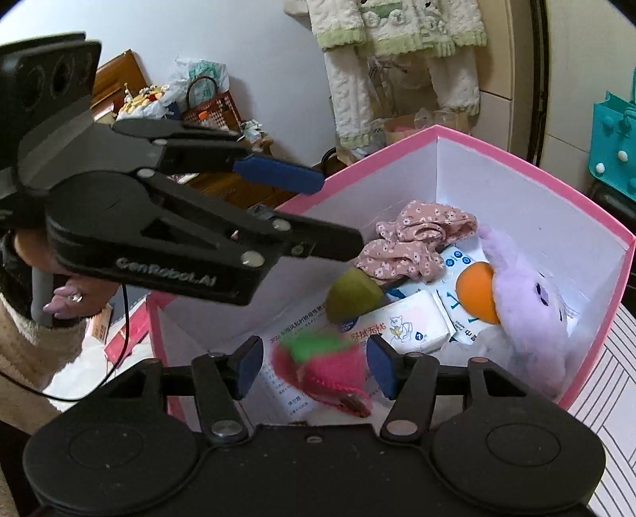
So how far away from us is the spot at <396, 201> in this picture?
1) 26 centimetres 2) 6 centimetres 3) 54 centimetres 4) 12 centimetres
1)
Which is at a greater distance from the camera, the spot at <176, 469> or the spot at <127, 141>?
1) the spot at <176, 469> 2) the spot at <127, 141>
2)
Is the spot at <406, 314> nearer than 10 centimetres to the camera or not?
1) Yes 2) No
2)
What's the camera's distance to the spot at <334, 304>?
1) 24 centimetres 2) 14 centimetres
1)
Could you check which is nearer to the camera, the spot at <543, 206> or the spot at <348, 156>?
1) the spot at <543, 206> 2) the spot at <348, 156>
1)
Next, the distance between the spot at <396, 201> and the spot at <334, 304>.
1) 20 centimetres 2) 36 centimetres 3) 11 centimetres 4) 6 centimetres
3)
